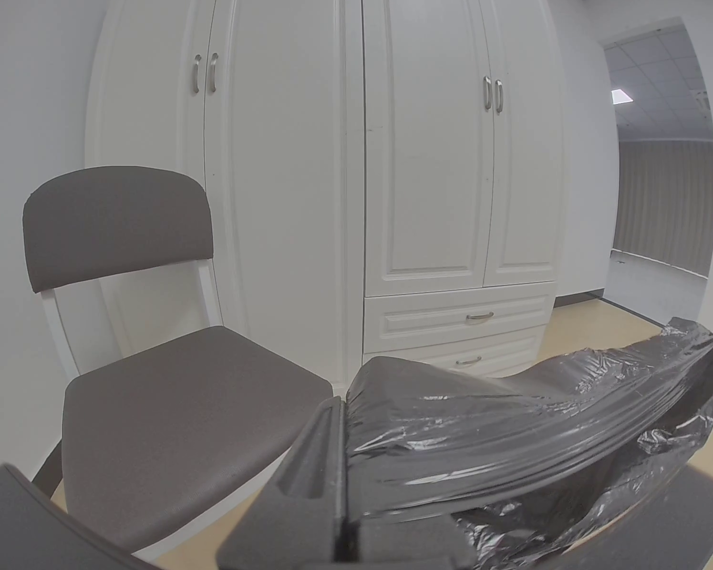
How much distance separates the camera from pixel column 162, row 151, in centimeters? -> 46.1 centimeters
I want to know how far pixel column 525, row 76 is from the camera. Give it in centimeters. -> 56.1 centimeters
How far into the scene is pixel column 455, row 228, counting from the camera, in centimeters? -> 67.9 centimeters
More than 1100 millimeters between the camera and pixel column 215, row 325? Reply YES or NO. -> NO
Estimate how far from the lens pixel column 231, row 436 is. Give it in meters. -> 0.246 meters
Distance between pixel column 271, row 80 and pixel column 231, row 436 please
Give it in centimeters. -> 71.1 centimeters
